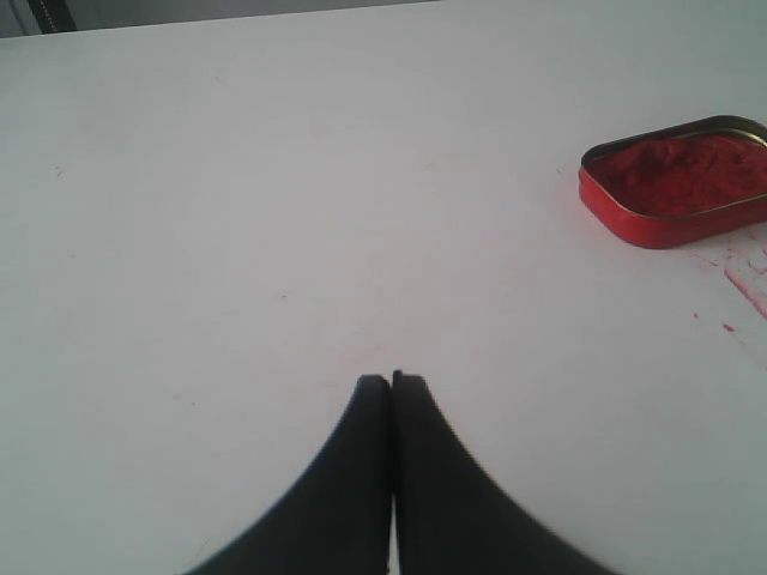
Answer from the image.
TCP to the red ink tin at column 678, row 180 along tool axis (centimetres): 30.6
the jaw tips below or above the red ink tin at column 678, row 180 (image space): below
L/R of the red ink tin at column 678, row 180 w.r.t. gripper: right
